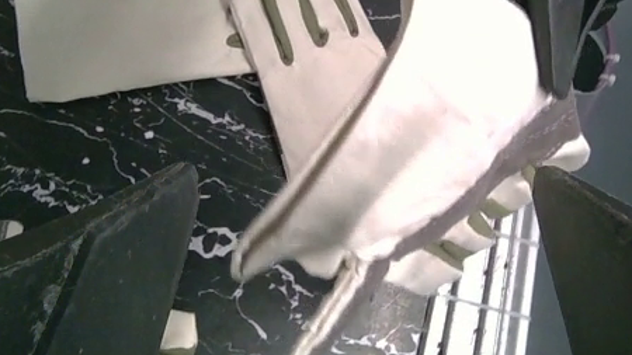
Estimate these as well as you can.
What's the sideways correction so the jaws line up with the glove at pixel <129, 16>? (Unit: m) left: 0.198
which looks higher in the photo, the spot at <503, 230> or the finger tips the finger tips
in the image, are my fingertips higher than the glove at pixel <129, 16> no
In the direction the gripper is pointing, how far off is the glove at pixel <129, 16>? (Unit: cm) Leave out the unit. 26.8
